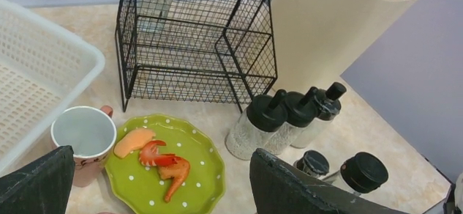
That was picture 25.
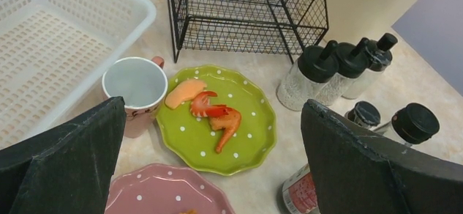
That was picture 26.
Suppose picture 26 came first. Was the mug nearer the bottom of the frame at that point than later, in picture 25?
No
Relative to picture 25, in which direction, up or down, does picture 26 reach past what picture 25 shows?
Down
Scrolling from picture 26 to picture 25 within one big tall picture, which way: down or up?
Up
